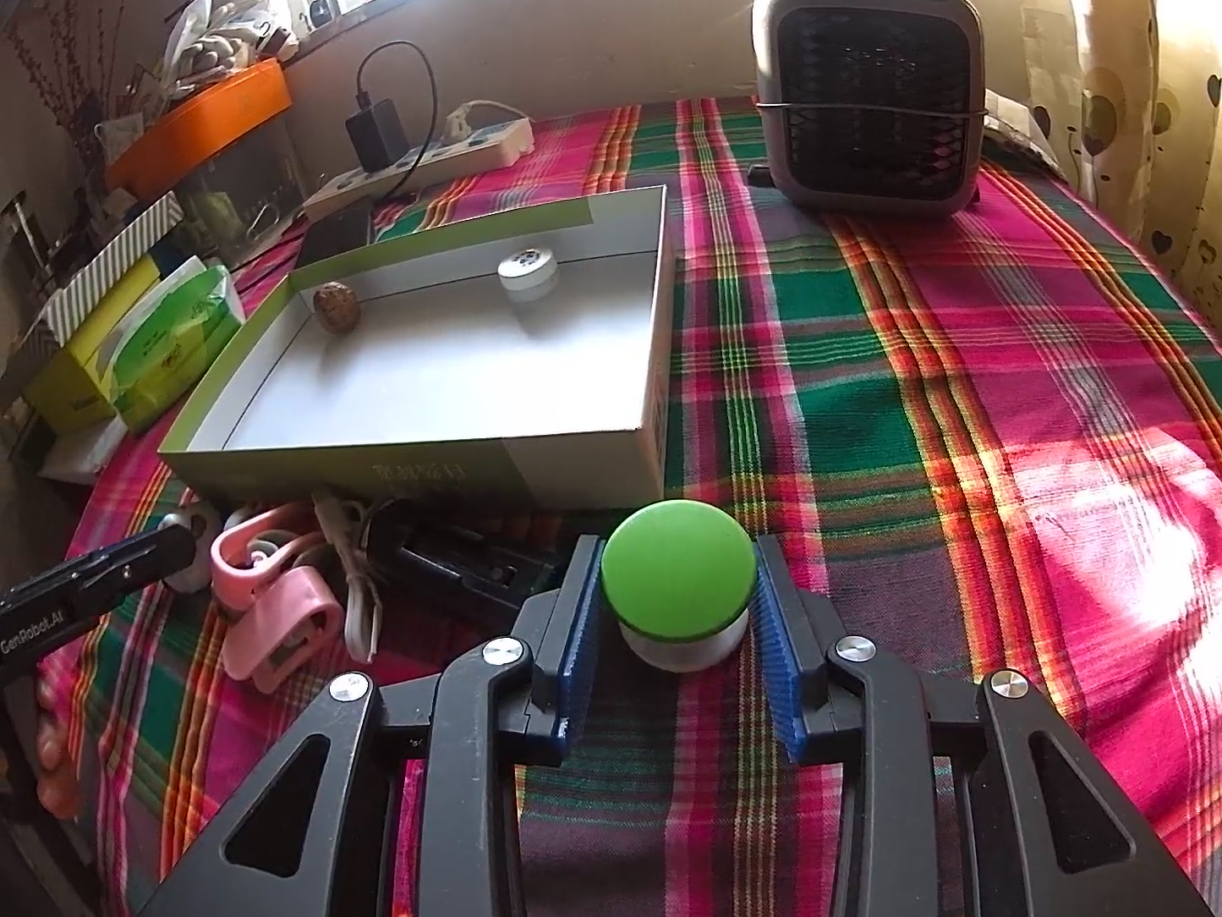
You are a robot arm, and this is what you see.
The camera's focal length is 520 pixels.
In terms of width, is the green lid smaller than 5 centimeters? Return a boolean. True
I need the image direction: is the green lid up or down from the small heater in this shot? Down.
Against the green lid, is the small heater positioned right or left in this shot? Right.
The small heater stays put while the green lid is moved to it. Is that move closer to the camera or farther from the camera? Farther.
